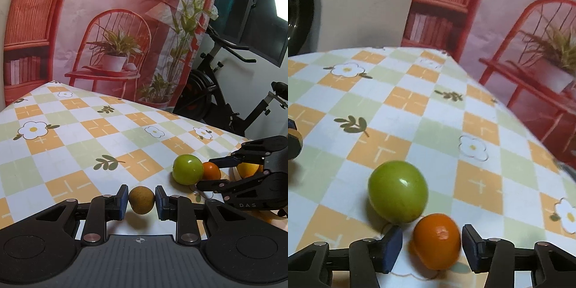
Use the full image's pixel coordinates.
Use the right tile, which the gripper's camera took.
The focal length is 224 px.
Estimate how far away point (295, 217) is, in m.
0.151
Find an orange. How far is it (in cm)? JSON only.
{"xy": [438, 241], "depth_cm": 14.3}
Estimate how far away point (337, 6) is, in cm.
80.1
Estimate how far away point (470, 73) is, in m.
0.690
